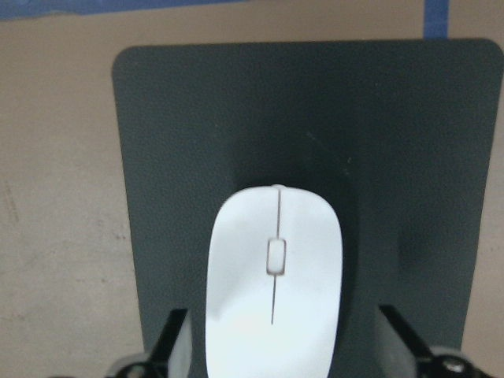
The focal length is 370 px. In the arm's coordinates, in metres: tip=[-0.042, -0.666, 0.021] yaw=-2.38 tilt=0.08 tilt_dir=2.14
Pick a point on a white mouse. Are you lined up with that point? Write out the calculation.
White mouse: pixel (274, 283)
Going straight down, the gripper lands at: (280, 319)
Error right in the picture ~ -0.003 m
Error up in the picture ~ 0.018 m
Picture right, in the arm's axes = (cos(yaw), sin(yaw)) = (cos(-2.38), sin(-2.38)) = (-0.724, -0.690)
Picture up, in the arm's axes = (-sin(yaw), cos(yaw)) = (0.690, -0.724)
Move = error right * picture right + error up * picture up = -0.003 * (-0.724, -0.690) + 0.018 * (0.690, -0.724) = (0.015, -0.011) m
Target = tip + move = (-0.042, -0.666) + (0.015, -0.011) = (-0.027, -0.677) m
Distance to move = sqrt(0.015**2 + (-0.011)**2) = 0.019 m
Lined up (within 0.02 m)? 0.019 < 0.02, so yes
